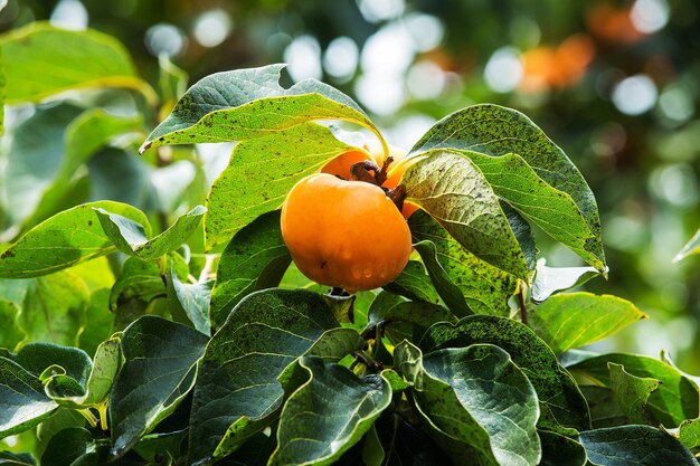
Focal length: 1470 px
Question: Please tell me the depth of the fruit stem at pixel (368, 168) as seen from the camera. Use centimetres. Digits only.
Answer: 79.5

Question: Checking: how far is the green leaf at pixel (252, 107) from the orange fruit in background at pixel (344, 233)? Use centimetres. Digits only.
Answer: 7.8

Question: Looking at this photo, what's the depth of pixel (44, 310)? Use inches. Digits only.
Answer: 38.5

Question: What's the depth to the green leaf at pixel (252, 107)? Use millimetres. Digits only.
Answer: 735

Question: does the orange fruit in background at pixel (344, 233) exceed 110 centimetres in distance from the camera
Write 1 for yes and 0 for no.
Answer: 0

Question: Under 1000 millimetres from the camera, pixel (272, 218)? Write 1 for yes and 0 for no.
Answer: 1

